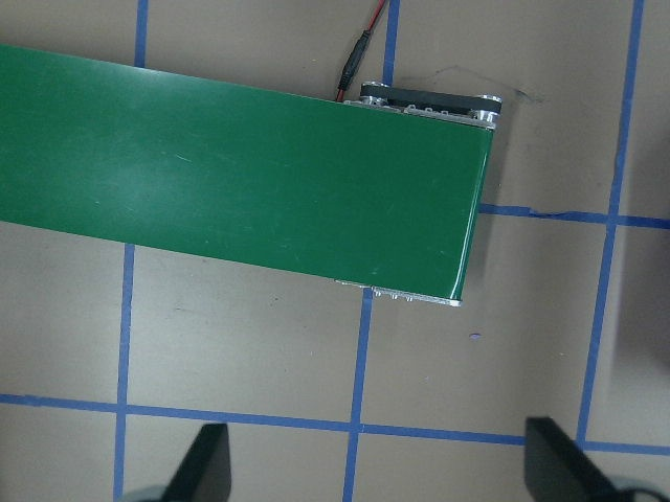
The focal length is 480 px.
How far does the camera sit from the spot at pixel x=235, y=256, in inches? 16.7 inches or so.
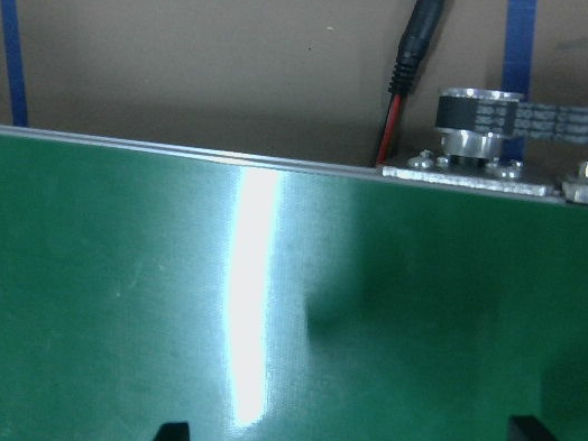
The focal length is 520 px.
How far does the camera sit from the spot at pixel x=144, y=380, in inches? 7.8 inches or so.
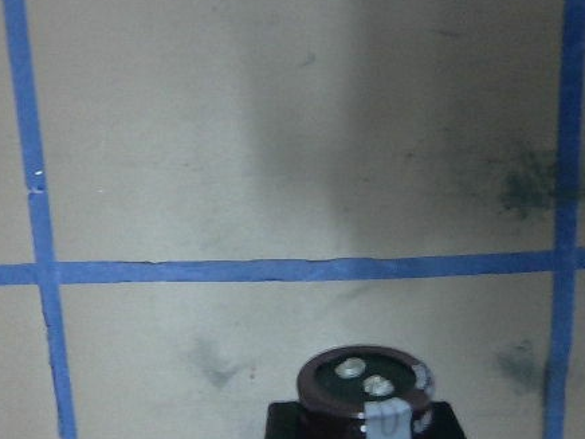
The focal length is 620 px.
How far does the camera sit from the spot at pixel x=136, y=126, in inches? 11.1 inches or so.
